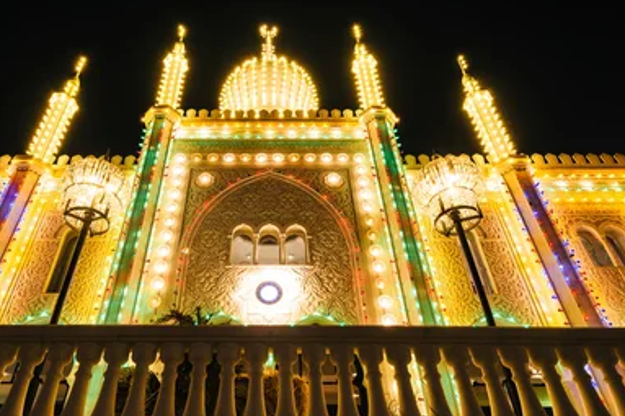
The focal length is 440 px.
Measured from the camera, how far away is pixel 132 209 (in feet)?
31.8

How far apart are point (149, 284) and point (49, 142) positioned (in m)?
6.25

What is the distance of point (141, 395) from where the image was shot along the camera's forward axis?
2.99m

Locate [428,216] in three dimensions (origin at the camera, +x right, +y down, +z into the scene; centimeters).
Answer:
(300, 23, 1179)

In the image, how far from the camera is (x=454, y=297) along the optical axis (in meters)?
10.4

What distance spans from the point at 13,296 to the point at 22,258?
3.27ft

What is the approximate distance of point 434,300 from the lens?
8734mm

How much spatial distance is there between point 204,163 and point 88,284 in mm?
4194

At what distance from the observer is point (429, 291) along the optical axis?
8839 millimetres

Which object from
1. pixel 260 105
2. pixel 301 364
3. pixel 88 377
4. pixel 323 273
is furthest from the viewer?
pixel 260 105

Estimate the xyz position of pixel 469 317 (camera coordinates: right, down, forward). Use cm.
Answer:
(352, 250, 1015)

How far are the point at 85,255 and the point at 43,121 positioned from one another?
185 inches

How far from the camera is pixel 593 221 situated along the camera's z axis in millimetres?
12566

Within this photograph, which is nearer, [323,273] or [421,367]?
[421,367]

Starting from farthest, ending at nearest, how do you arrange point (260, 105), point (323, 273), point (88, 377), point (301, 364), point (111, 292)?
point (260, 105), point (323, 273), point (111, 292), point (301, 364), point (88, 377)

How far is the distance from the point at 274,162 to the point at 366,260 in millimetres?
3818

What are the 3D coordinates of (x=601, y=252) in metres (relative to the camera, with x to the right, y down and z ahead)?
(7.56, 1.19, 12.18)

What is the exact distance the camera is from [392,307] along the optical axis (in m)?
8.83

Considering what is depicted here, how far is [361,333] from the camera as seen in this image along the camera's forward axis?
3517mm

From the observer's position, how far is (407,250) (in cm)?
948

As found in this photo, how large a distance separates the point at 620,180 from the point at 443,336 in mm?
12629

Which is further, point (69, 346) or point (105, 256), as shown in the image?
point (105, 256)

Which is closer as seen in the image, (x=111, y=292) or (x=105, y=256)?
(x=111, y=292)
